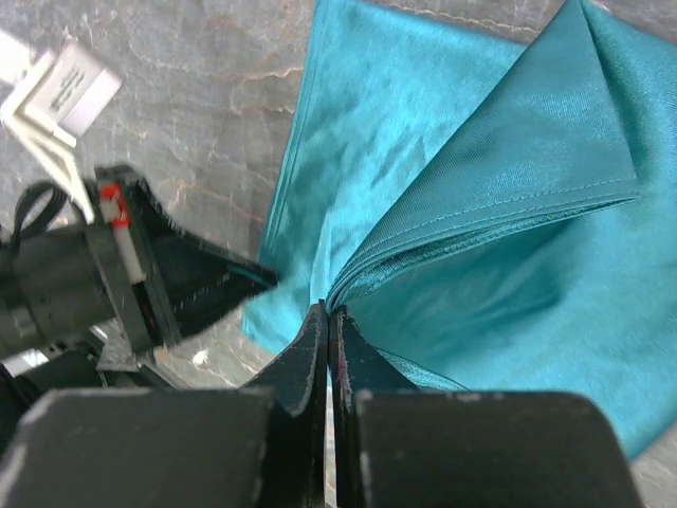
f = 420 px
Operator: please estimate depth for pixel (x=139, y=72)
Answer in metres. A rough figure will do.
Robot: ~0.31 m
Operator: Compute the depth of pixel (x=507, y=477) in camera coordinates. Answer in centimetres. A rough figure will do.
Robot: ~3 cm
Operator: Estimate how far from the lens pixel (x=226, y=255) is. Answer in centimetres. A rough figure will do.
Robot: ~26 cm
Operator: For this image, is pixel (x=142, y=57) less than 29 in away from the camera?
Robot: yes
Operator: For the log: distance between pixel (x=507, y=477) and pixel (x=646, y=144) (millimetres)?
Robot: ~211 mm
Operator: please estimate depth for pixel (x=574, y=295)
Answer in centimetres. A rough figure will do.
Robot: ~22 cm
